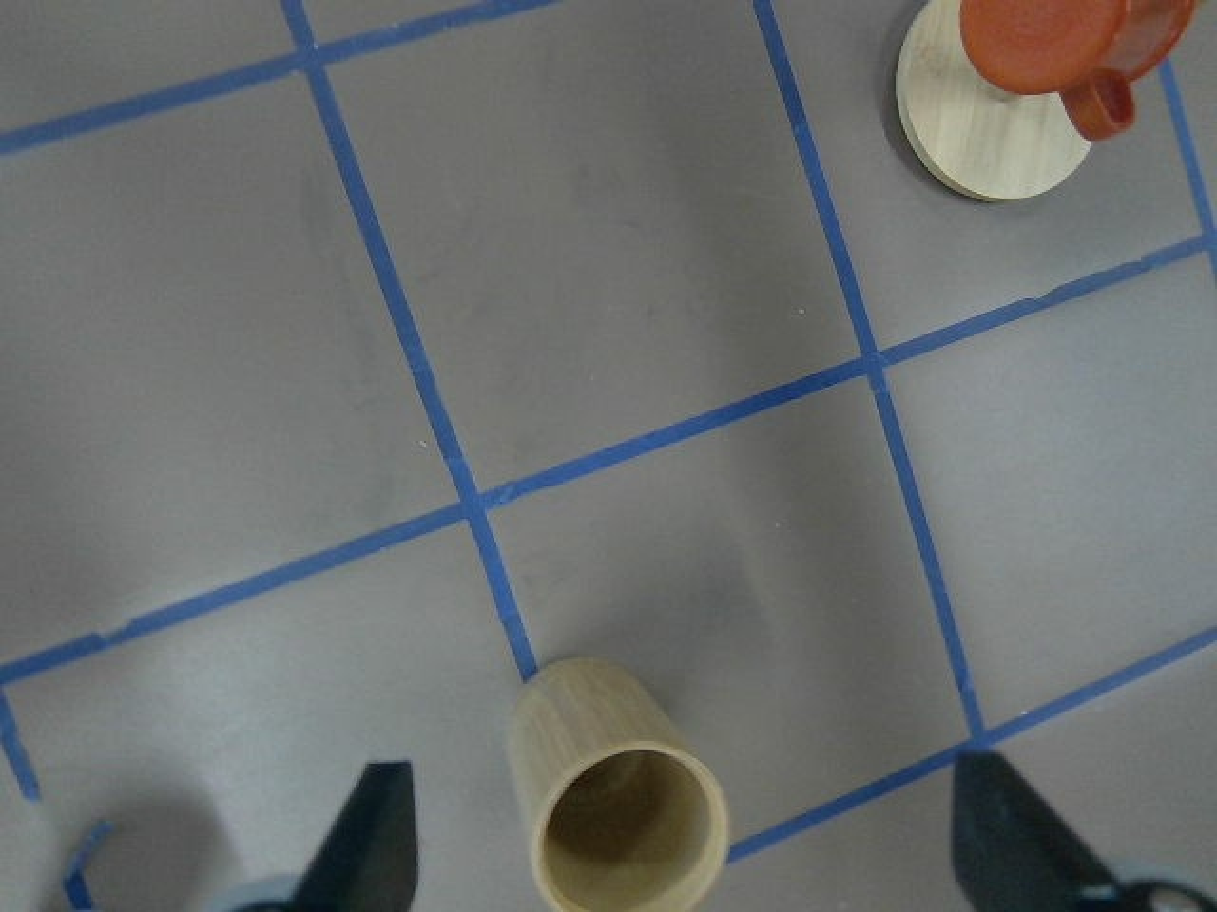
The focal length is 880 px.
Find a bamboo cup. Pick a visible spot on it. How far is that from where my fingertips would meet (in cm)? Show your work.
Where the fingertips would meet: at (678, 780), depth ≈ 16.0 cm
Bamboo cup: at (622, 812), depth ≈ 44.5 cm
Forward = object depth - fingertip depth = 44.5 - 16.0 = 28.5 cm
Right of the fingertips ≈ -0.9 cm
Down from the fingertips ≈ 12.4 cm
Straight-line distance = √(forward² + right² + down²) = √(28.5² + (-0.9)² + 12.4²) = 31.1 cm
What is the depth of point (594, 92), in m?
0.462
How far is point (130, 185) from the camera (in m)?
0.421
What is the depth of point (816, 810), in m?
0.509
